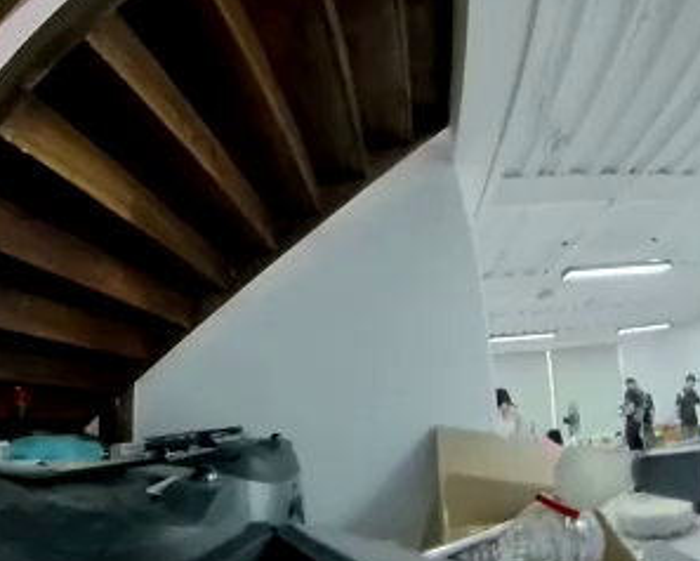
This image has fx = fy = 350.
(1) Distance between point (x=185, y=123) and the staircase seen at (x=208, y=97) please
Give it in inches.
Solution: 4.6 inches
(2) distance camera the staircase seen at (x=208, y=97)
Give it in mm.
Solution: 956 millimetres
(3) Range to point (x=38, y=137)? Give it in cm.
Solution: 61.6 centimetres
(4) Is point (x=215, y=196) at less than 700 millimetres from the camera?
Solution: no
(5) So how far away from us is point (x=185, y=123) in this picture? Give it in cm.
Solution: 90.7 centimetres
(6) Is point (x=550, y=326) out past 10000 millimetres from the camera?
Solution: no
